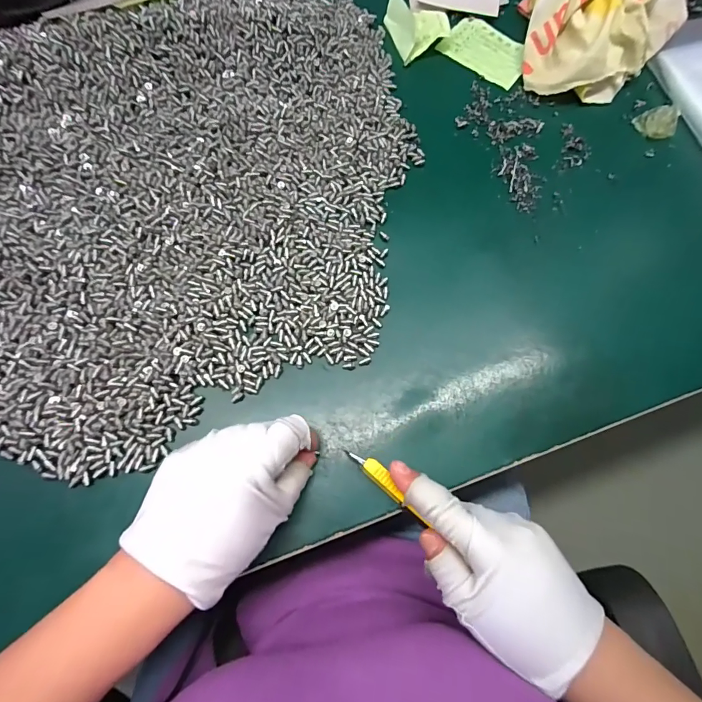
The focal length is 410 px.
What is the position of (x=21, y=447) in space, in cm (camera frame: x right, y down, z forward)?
(-23.1, 6.6, 31.2)

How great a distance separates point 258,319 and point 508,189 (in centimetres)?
25.3

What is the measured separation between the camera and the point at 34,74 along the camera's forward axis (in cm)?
37.0

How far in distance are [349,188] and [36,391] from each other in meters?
0.291

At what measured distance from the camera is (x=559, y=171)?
1.183ft

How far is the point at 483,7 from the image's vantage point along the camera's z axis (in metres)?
0.414

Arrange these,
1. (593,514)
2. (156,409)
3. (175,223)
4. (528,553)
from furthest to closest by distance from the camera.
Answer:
(593,514) → (175,223) → (156,409) → (528,553)

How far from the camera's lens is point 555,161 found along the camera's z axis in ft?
1.192

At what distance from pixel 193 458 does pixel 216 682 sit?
4.94 inches

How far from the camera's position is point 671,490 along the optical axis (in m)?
0.883

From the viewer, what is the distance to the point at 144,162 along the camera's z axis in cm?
36.9

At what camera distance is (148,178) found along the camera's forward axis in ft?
1.185

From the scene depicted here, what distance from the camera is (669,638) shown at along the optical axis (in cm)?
34.3

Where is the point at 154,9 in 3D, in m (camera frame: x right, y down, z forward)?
(-0.189, -0.332, 0.389)

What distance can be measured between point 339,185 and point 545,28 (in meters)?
0.263

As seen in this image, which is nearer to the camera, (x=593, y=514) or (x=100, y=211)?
(x=100, y=211)

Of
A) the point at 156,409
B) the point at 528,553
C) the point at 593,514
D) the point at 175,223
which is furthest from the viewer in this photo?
the point at 593,514

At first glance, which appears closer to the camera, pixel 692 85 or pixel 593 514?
pixel 692 85

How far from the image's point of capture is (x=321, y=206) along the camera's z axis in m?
0.359

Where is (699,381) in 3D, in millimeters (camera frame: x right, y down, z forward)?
(273, 23, 302)

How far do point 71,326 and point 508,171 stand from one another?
390 millimetres

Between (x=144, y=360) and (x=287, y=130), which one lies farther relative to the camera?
(x=287, y=130)

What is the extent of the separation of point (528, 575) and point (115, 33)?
1.819ft
